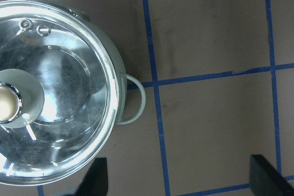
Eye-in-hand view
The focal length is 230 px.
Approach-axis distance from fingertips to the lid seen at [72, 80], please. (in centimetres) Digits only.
19.7
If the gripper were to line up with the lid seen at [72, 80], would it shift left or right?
left
